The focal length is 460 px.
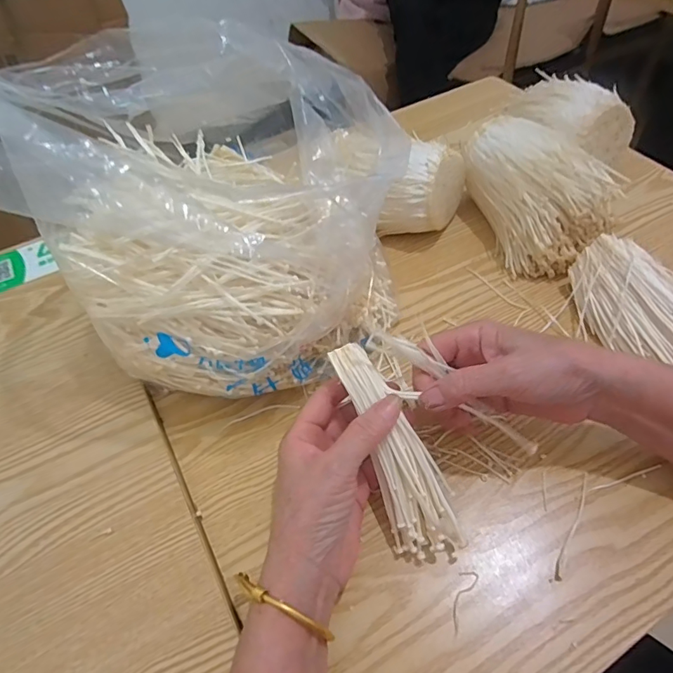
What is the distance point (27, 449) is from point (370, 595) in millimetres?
277

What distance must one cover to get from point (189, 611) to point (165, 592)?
20 millimetres

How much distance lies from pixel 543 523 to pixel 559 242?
0.25m

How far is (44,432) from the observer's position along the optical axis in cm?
36.8

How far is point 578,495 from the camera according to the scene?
0.30 m

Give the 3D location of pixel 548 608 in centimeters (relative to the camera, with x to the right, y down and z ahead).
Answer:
(12.9, 16.6, 26.0)

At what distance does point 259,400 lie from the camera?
37.9cm

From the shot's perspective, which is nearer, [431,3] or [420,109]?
[420,109]

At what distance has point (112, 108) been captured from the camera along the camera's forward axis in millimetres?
350

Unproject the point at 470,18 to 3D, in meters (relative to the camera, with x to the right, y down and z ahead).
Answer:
(0.434, -1.001, 1.492)

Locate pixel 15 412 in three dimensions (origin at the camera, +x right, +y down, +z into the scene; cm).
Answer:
(-25.4, 6.3, 38.4)

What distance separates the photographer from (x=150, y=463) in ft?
1.12

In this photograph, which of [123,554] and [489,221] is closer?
[123,554]

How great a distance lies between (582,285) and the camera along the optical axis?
1.272 feet

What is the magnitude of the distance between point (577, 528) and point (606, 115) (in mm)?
391

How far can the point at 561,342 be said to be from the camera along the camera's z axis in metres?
0.27

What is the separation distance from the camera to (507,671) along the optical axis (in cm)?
24.4

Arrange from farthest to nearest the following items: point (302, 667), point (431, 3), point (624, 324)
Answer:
point (431, 3), point (624, 324), point (302, 667)

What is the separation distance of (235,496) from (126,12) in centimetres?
183.8

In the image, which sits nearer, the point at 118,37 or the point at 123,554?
the point at 123,554

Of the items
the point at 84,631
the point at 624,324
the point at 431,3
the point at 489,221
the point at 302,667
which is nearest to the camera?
the point at 302,667

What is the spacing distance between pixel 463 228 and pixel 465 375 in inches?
10.52

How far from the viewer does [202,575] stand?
28.9 centimetres
